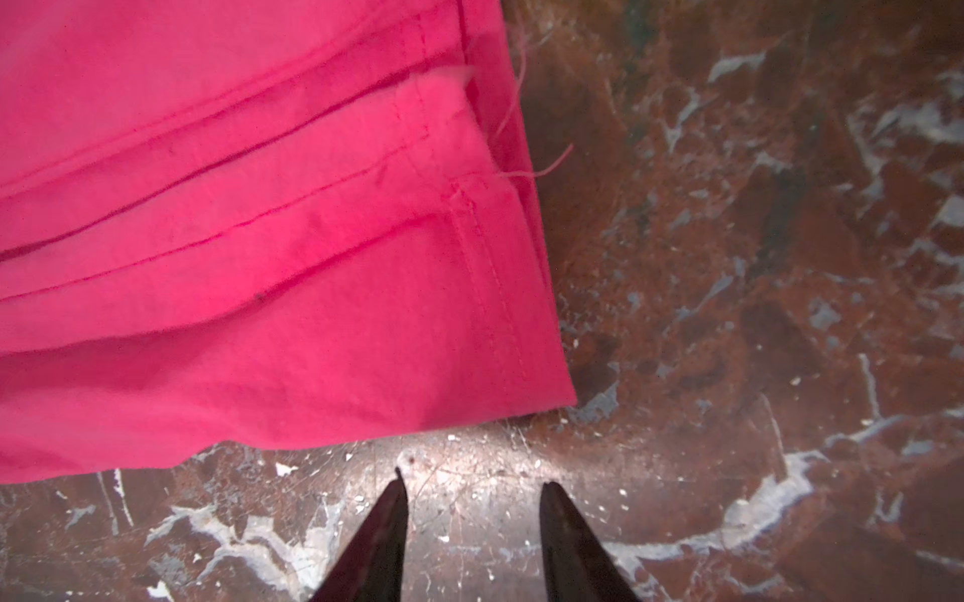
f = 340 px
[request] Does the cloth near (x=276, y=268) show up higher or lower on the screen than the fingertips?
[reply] In the photo, the cloth near (x=276, y=268) appears higher than the fingertips.
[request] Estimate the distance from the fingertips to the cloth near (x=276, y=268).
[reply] From the fingertips, the distance to the cloth comes to 88 millimetres.
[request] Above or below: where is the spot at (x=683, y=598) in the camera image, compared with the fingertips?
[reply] In the camera image, the spot at (x=683, y=598) is below the fingertips.
